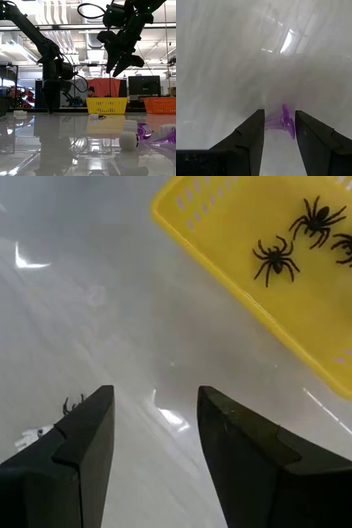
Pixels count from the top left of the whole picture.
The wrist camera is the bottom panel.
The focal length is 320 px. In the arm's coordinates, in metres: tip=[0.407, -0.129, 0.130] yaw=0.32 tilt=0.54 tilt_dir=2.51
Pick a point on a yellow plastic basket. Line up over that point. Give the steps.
Yellow plastic basket: at (330, 304)
Where the gripper would land: (206, 391)
Gap right in the image ≈ 0.081 m
Gap up in the image ≈ 0.055 m
Image right, in the arm's axes = (cos(yaw), sin(yaw)) = (cos(0.32), sin(0.32)) = (0.949, 0.315)
Image up, in the arm's axes = (-sin(yaw), cos(yaw)) = (-0.315, 0.949)
Move = gap right × image right + gap up × image up = 0.081 × (0.949, 0.315) + 0.055 × (-0.315, 0.949) = (0.060, 0.078) m
New position = tip + move = (0.407, -0.129) + (0.060, 0.078) = (0.467, -0.051) m
Length of the move = √(0.060² + 0.078²) = 0.098 m
Lined up to begin with (within 0.02 m)? 0.098 ≥ 0.02, so no
